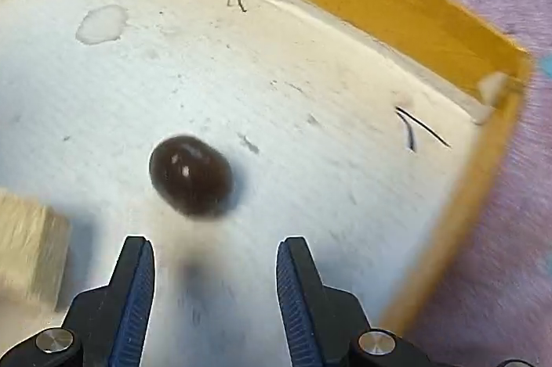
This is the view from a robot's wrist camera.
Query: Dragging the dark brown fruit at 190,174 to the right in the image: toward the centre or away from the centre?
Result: toward the centre
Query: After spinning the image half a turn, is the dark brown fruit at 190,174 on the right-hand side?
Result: yes
